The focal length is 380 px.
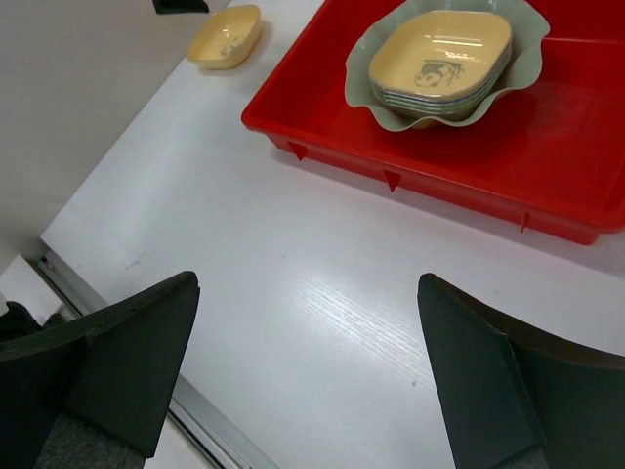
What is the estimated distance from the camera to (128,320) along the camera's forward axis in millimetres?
96

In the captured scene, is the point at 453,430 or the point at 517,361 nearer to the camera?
the point at 517,361

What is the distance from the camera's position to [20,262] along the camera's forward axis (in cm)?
66.8

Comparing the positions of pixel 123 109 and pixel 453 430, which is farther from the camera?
pixel 123 109

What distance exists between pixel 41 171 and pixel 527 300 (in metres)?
0.770

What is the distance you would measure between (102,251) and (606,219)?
0.654m

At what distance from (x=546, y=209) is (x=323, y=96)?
0.366 metres

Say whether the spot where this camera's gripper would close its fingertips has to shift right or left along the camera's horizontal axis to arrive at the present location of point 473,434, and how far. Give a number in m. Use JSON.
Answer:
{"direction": "right", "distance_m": 0.044}

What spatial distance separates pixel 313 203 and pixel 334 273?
0.103m

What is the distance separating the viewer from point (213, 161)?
0.604m

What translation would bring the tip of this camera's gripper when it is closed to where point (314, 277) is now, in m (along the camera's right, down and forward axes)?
(-0.001, 0.033, 0.295)

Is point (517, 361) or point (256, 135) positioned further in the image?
point (256, 135)

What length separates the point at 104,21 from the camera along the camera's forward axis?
2.165 feet

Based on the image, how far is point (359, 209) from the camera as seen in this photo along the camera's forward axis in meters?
0.462

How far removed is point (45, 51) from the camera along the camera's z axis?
0.613 metres

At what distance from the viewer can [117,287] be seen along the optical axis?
559 mm

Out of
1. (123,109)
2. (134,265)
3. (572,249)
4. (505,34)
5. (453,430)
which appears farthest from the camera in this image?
(123,109)

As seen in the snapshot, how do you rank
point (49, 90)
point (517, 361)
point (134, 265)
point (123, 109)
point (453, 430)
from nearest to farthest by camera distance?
point (517, 361), point (453, 430), point (134, 265), point (49, 90), point (123, 109)

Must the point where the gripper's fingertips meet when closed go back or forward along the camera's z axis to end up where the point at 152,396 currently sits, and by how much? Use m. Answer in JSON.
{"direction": "back", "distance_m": 0.039}

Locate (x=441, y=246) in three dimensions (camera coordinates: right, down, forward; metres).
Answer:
(0.127, 0.016, 0.403)

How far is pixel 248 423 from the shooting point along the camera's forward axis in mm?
396

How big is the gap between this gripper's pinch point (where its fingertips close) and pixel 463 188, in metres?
0.250

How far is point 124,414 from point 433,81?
46.6 centimetres

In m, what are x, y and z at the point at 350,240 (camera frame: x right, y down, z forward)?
(0.034, 0.010, 0.448)

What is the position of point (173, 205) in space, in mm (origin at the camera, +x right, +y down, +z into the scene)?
(-229, -41, 593)

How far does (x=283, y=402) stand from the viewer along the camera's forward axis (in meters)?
0.392

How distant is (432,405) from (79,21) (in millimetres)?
773
